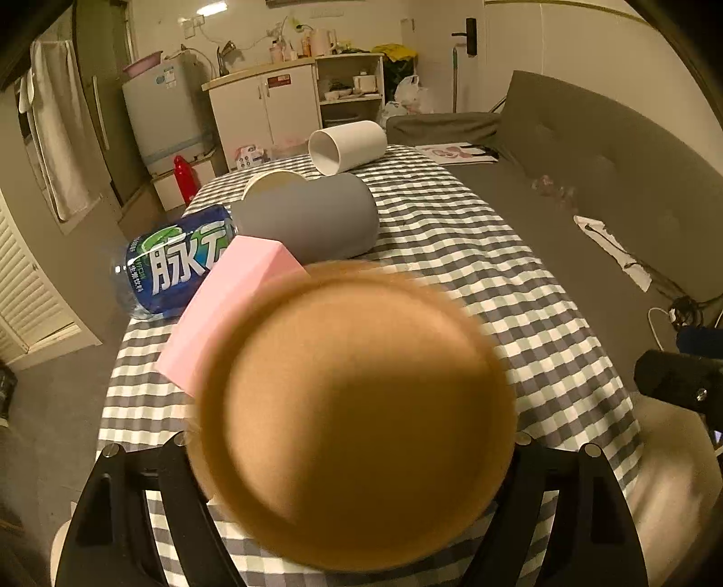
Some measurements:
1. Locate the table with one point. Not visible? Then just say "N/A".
(497, 280)
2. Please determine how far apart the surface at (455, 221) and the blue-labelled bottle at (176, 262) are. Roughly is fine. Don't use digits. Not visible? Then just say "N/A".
Two hundred fifty-five millimetres.
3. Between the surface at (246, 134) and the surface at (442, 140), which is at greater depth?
The surface at (246, 134).
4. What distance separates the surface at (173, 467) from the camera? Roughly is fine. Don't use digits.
Fifty-eight millimetres.
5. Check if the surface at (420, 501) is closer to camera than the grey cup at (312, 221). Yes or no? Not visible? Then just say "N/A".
Yes.
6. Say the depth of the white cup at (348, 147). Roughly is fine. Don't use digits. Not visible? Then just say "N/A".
Three hundred twenty-six millimetres.
